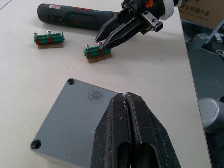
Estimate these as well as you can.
Is the electric screwdriver at [75, 18] farther from the camera than point [92, 167], or is it the other way around? -> the electric screwdriver at [75, 18]
What is the direct line distance between point [29, 79] and the electric screwdriver at [75, 18] (cm)? -> roughly 13.6 cm
Point [74, 157] is less than 4.6 cm from camera, true? Return a boolean. -> false
How far off is point [209, 114] from whoever took this picture (cm)? -> roughly 35.4 cm
